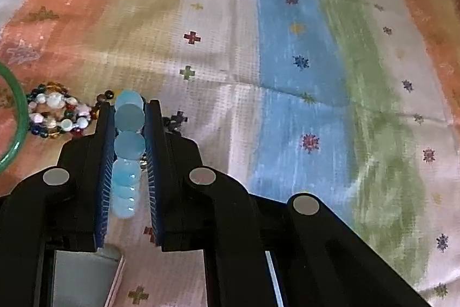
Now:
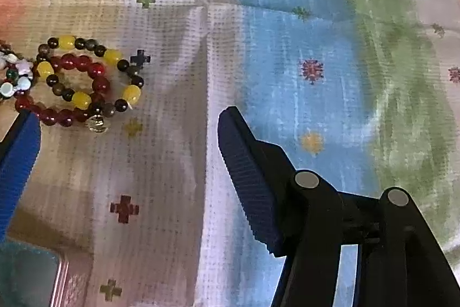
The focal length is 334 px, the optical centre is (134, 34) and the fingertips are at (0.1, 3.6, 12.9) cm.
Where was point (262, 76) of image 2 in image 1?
[272, 145]
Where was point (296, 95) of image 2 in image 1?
[296, 161]
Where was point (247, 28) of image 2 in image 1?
[263, 106]
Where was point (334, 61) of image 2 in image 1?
[329, 138]
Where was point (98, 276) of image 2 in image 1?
[128, 284]
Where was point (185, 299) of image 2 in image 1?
[200, 304]
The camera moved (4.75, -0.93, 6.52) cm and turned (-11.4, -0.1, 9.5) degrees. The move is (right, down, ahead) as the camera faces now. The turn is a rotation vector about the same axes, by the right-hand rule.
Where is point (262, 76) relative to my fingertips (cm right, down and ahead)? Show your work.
In image 1: (272, 145)
Lens distortion: too large to triangulate
Estimated depth ≈ 24.3 cm
Right of the camera ≈ 9.9 cm
Down from the camera ≈ 3.2 cm
Offset = (right, down, depth) − fingertips = (9.9, 3.2, 24.3) − (0.1, 3.6, 12.9) = (9.8, -0.4, 11.4) cm
If I closed now, would that point be between the fingertips? no
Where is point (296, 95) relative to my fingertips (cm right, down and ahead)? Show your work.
In image 1: (296, 161)
Lens distortion: too large to triangulate
Estimated depth ≈ 23.4 cm
Right of the camera ≈ 12.5 cm
Down from the camera ≈ 4.7 cm
Offset = (right, down, depth) − fingertips = (12.5, 4.7, 23.4) − (0.1, 3.6, 12.9) = (12.4, 1.1, 10.5) cm
If I closed now, would that point be between the fingertips? no
